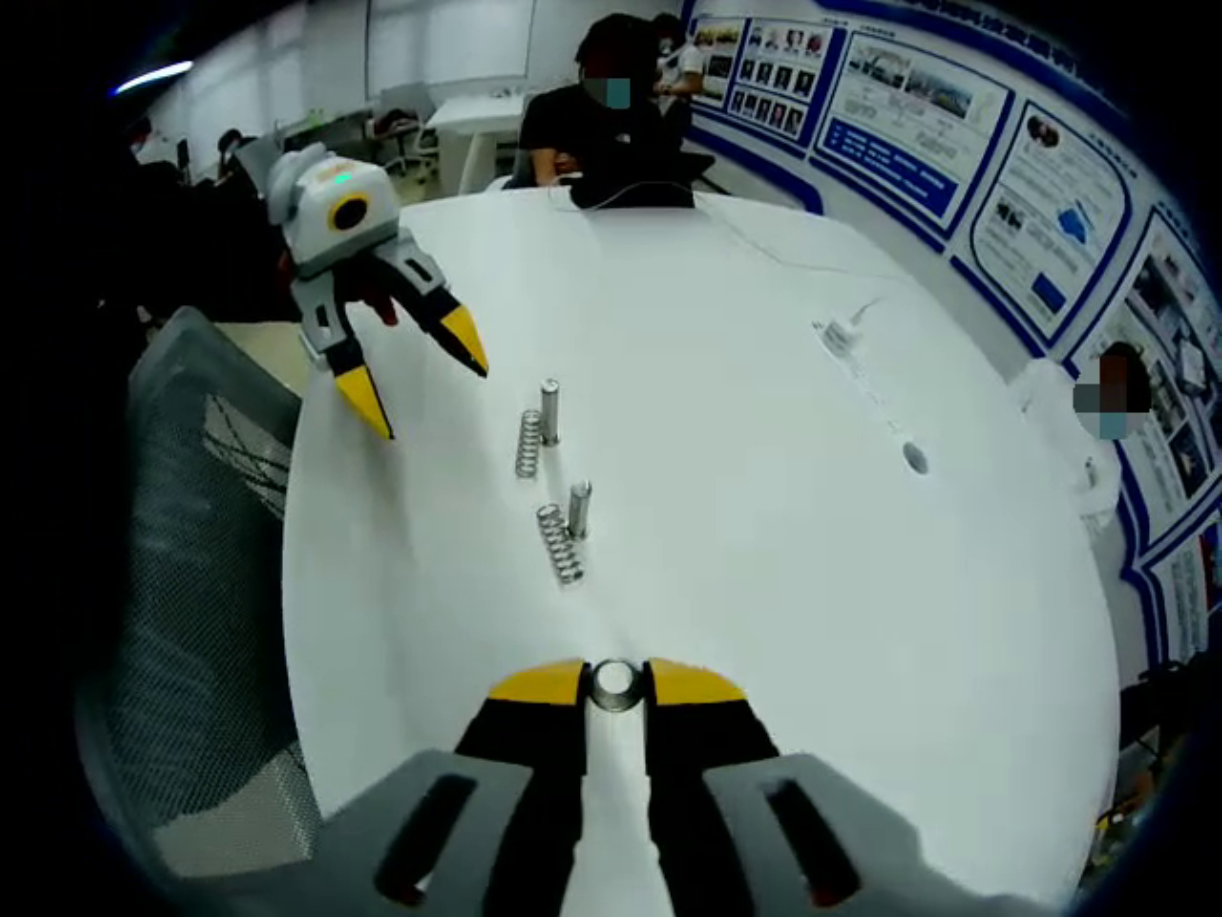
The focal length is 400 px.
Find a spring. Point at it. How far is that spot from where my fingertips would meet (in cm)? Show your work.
Where the fingertips would meet: pixel (629, 657), depth ≈ 12.5 cm
Spring: pixel (562, 553), depth ≈ 25.1 cm
Forward = object depth - fingertip depth = 25.1 - 12.5 = 12.6 cm
Right of the fingertips ≈ -3.9 cm
Down from the fingertips ≈ -1.1 cm
Straight-line distance = √(forward² + right² + down²) = √(12.6² + (-3.9)² + (-1.1)²) = 13.2 cm
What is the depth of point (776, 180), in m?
2.193
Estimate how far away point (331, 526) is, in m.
0.235
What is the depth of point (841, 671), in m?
0.229
